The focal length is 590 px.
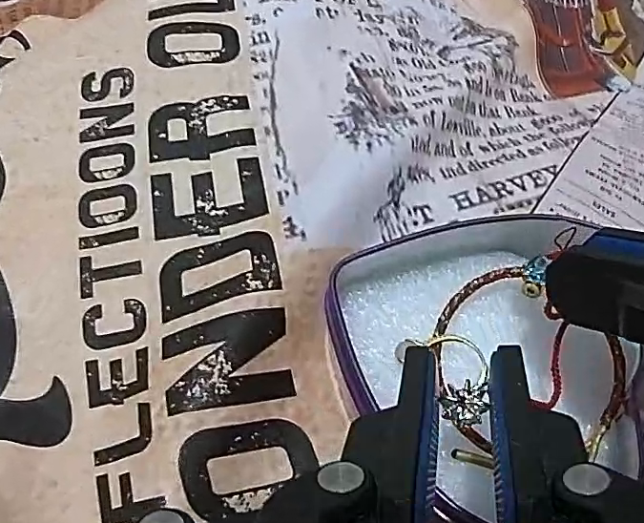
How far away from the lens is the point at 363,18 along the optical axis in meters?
0.263

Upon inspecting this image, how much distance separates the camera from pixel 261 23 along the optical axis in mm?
248

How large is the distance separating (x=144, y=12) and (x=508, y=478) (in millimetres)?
245

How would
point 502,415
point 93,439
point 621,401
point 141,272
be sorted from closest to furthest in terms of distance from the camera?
point 502,415, point 621,401, point 93,439, point 141,272

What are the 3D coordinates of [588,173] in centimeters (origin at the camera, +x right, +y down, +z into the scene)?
(10.7, -3.6, 21.7)

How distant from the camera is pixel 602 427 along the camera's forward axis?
0.452 feet

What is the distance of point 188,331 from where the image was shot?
6.88 inches

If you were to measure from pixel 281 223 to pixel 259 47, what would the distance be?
9.5cm

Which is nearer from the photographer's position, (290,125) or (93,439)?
(93,439)

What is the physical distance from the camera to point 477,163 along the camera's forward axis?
231 millimetres

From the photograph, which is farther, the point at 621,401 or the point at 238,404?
the point at 238,404

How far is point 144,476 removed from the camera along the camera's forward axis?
151 millimetres

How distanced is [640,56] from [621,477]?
30.5 centimetres

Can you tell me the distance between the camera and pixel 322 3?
260mm

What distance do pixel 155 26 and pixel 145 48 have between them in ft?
0.048

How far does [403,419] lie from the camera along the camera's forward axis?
96 mm

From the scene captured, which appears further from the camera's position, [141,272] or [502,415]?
[141,272]

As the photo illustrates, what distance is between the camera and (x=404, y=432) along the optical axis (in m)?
0.093

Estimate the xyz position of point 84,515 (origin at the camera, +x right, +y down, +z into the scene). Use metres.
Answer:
(-0.071, 0.071, 0.146)

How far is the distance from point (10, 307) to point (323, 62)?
0.157 m

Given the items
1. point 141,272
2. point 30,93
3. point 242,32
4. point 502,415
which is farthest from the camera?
point 242,32

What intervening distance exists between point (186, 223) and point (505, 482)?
0.482 ft

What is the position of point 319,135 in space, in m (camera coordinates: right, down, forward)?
(-0.002, -0.046, 0.215)
